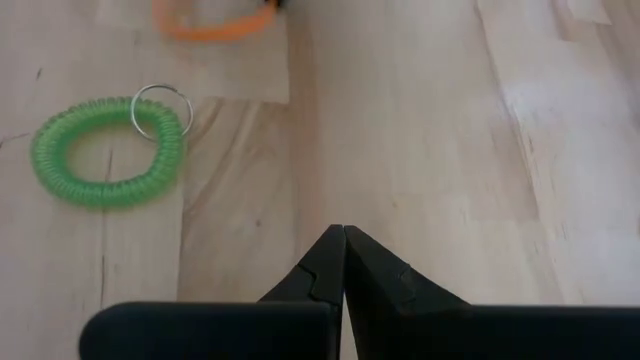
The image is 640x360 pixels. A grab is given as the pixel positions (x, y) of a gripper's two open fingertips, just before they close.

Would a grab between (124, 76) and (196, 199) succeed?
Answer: Yes

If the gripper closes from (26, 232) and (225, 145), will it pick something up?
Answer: No

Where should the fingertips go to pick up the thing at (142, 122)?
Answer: [[117, 231], [159, 87]]

